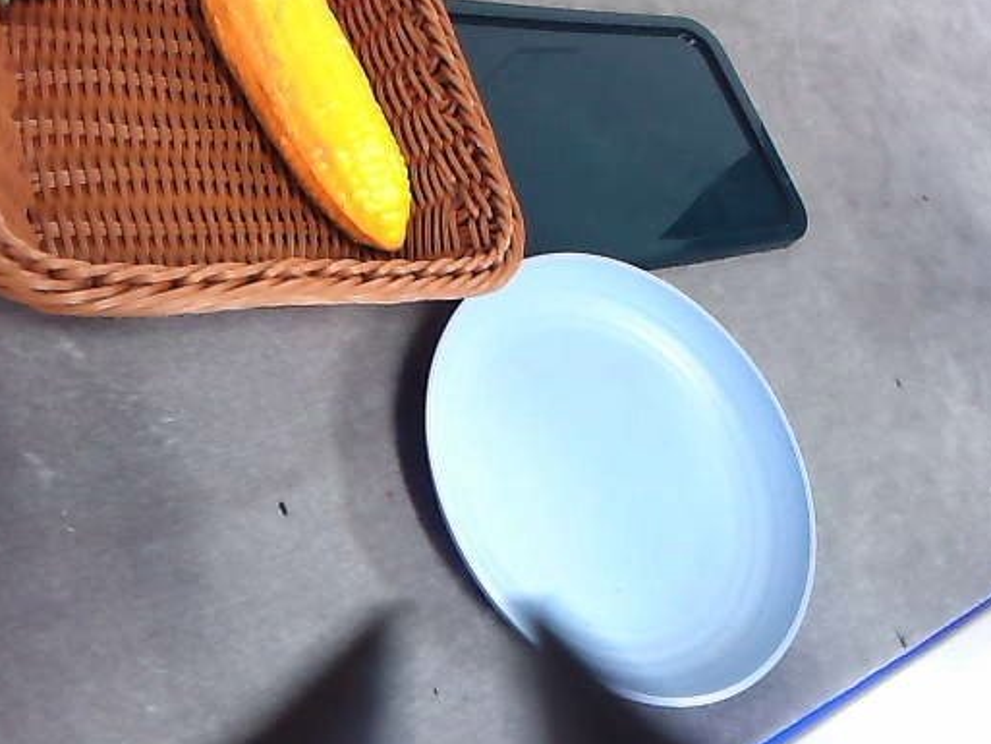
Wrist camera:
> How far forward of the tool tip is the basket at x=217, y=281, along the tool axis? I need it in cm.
16.0 cm
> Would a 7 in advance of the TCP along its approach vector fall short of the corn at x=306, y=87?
Yes
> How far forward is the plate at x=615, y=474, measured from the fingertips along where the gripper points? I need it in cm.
25.9 cm
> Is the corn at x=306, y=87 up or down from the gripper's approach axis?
Up
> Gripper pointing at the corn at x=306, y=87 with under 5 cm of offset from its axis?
No
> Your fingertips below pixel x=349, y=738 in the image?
No
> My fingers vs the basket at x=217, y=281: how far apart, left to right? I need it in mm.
Left by 75 mm
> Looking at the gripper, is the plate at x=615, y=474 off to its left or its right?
Right
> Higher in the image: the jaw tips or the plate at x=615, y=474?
The plate at x=615, y=474
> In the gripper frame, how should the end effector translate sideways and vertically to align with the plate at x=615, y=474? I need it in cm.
Right by 6.9 cm / down by 9.6 cm
